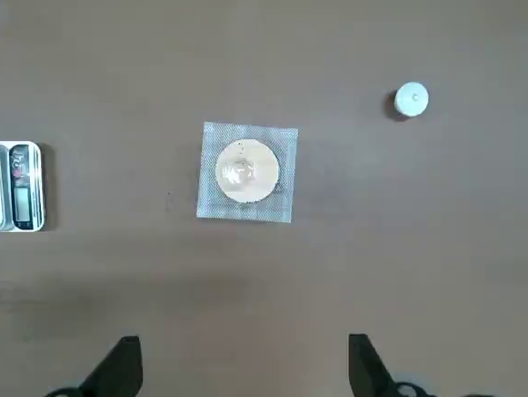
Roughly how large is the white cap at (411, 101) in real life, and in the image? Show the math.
Real span ≈ 5.2 cm
Opposite edges: (411, 82), (411, 117)
Span in pixels = 117 - 82 = 35 px
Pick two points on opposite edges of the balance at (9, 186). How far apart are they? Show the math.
Real span ≈ 14.7 cm
Opposite edges: (9, 141), (9, 231)
Span in pixels = 231 - 141 = 90 px
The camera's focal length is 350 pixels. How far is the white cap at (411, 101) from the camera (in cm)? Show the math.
Distance = focal length · real span / span in pixels = 350 · 5.2 / 35 = 52.0 cm
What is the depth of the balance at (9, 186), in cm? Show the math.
Distance = focal length · real span / span in pixels = 350 · 14.7 / 90 = 57.2 cm
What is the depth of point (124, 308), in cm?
60.9
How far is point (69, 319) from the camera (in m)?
0.611
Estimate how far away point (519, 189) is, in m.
0.592
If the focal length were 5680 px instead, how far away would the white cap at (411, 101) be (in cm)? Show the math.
Distance = focal length · real span / span in pixels = 5680 · 5.2 / 35 = 843.9 cm
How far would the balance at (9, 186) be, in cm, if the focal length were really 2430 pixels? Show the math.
Distance = focal length · real span / span in pixels = 2430 · 14.7 / 90 = 396.9 cm
